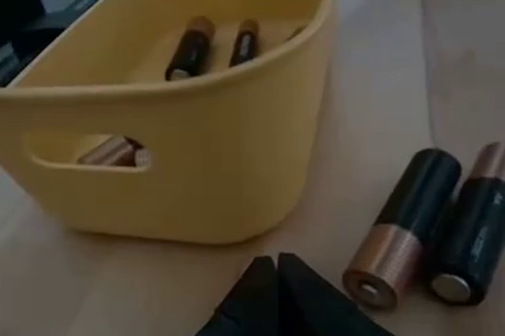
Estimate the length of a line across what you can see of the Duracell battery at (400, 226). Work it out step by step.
Actual size ≈ 1.3 cm
Edges: (380, 214), (428, 243)
Apparent size = √((428 - 380)² + (243 - 214)²) = 56 px
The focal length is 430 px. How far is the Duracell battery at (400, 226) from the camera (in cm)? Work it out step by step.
Depth = focal length × actual size / apparent size = 430 × 1.3 / 56 = 10.0 cm
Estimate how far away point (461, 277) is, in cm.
9.4
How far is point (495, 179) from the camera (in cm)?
10.8
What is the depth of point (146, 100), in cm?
8.2
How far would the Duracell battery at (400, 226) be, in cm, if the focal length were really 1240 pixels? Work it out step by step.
Depth = focal length × actual size / apparent size = 1240 × 1.3 / 56 = 28.8 cm
